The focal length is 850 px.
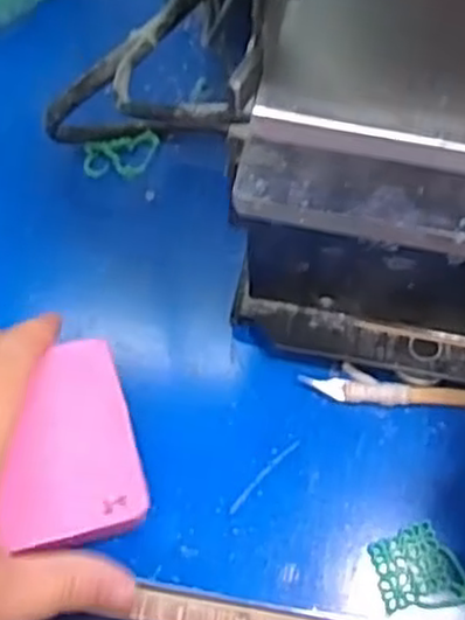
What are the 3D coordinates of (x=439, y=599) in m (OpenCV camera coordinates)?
(0.076, 0.106, 0.304)

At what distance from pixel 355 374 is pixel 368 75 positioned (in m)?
0.154

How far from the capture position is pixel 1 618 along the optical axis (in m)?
0.271

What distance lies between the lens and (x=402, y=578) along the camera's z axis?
1.017ft

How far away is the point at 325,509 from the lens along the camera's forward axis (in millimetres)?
320

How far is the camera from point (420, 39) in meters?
0.223

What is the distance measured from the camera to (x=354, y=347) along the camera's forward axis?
33.5cm

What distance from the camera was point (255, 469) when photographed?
0.330 m

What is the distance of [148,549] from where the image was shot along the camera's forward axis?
317 millimetres

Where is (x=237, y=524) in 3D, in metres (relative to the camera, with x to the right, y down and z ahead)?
(0.003, 0.081, 0.321)

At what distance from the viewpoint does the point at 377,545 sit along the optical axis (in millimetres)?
315

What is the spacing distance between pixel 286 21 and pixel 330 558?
191 millimetres

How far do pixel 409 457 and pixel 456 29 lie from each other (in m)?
0.170

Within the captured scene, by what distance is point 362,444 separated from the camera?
13.03 inches

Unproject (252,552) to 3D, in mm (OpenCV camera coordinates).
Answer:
(8, 90, 315)
